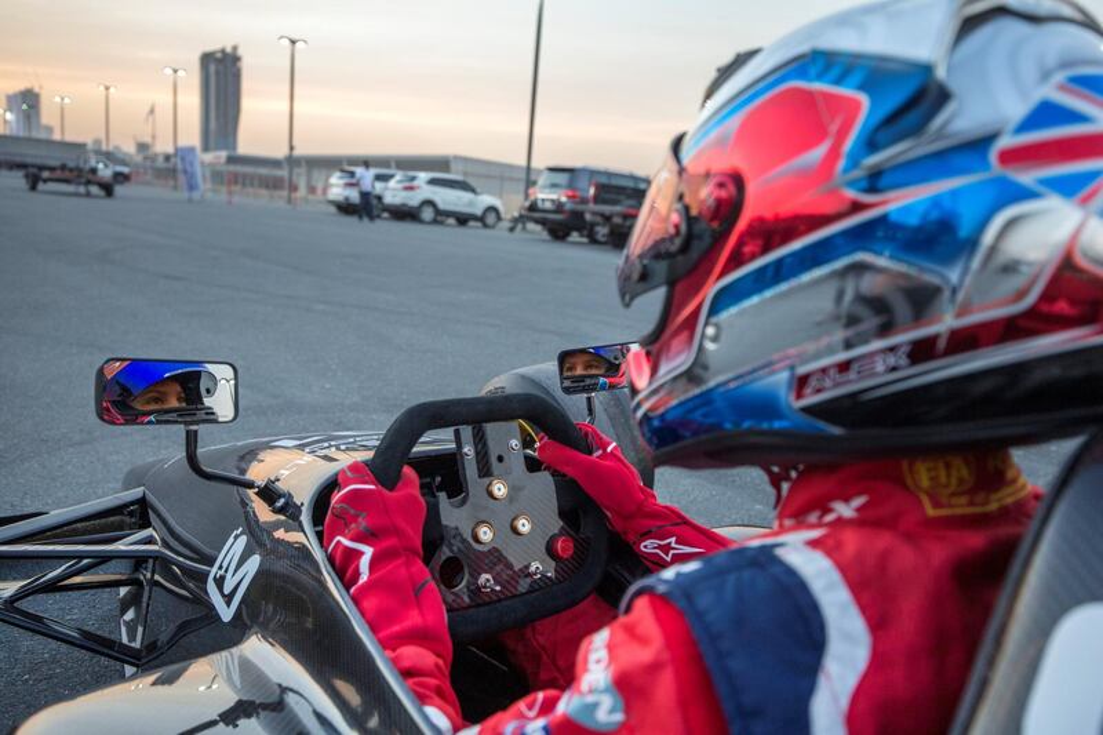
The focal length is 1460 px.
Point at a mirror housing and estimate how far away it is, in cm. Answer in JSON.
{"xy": [166, 392], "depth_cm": 159.3}
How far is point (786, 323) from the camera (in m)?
1.14
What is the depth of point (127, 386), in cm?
157.8
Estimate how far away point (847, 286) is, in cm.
111.6
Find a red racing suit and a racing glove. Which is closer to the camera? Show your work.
Red racing suit: at (760, 614), depth ≈ 105.9 cm
Racing glove: at (395, 581), depth ≈ 135.6 cm
Comparison: 105.9 < 135.6
Closer to the camera: red racing suit
